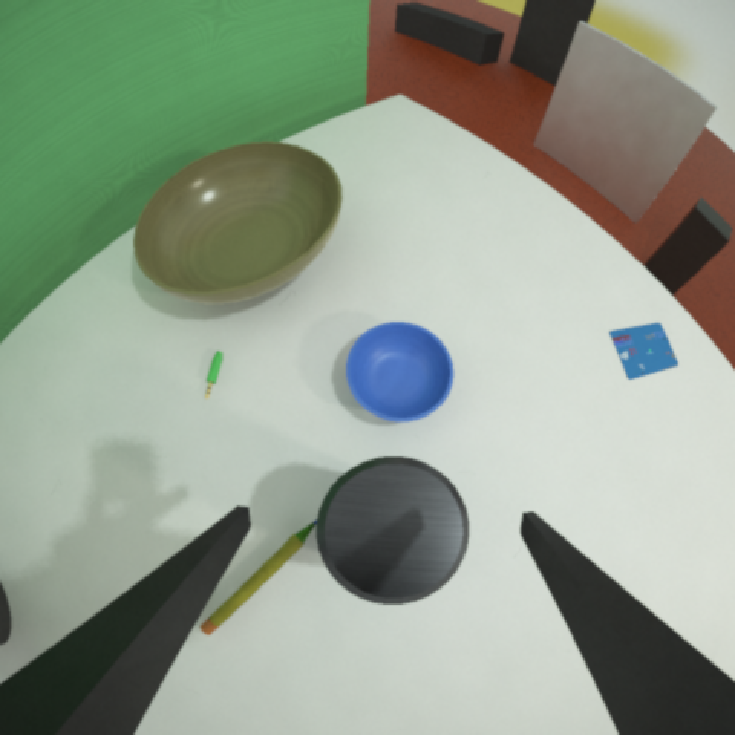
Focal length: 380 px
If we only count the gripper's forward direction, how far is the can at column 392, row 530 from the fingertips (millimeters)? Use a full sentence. Along the gripper's pointing direction, the can at column 392, row 530 lies ahead of the fingertips by 40 mm.
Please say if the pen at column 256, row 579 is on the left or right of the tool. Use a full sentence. Aligning the TCP with the pen at column 256, row 579 requires a shift to the left.
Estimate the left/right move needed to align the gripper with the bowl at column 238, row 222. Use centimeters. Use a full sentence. The side offset from the fingertips to the bowl at column 238, row 222 works out to 15.6 cm left.
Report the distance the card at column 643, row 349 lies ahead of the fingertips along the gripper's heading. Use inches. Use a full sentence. The remaining forward travel before the fingers are even with the card at column 643, row 349 is 9.3 in.
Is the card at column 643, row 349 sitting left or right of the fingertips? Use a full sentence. Relative to my fingers, the card at column 643, row 349 is on my right.
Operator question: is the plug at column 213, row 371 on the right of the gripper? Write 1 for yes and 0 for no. 0
